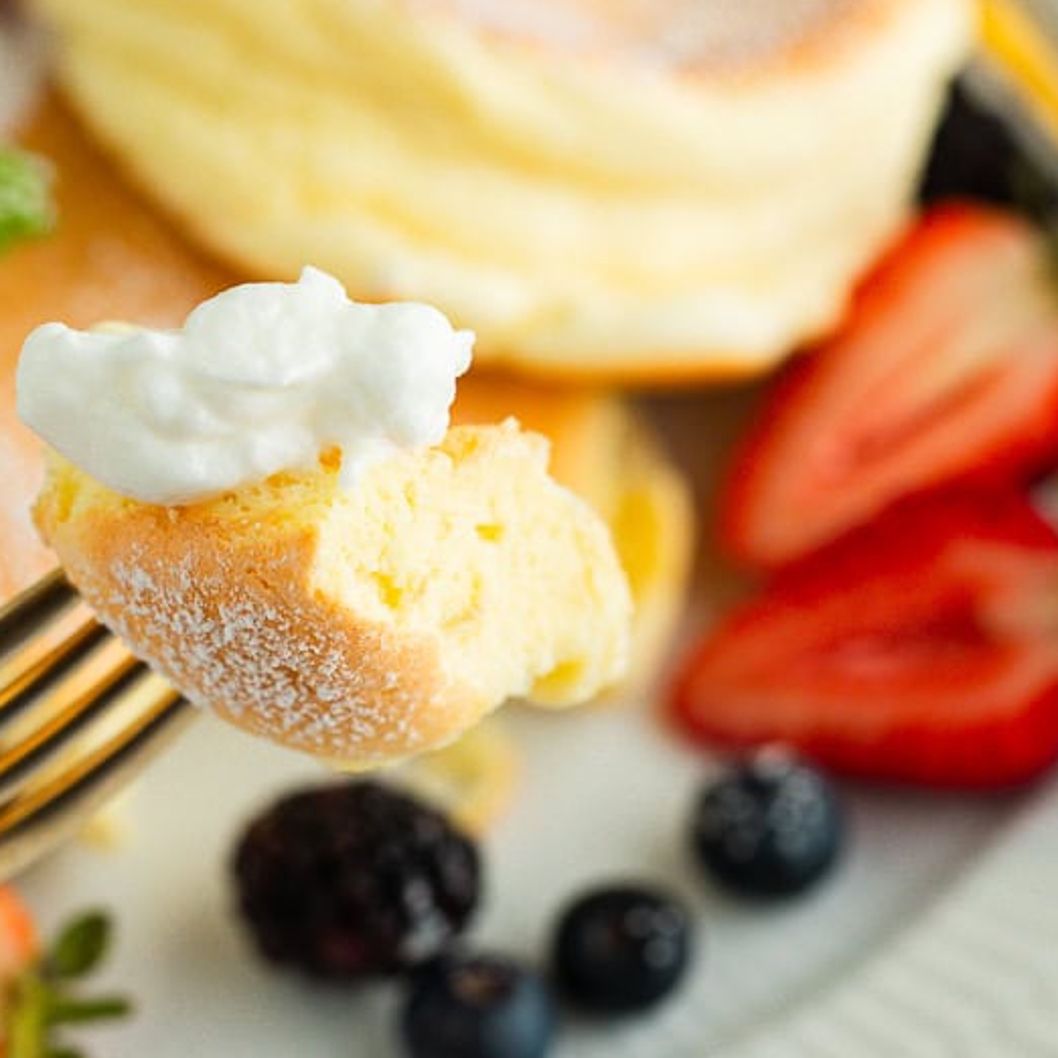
<question>The blackberry seen at (353,880) width? (Unit: millimetres) Just the number.</question>
<answer>22</answer>
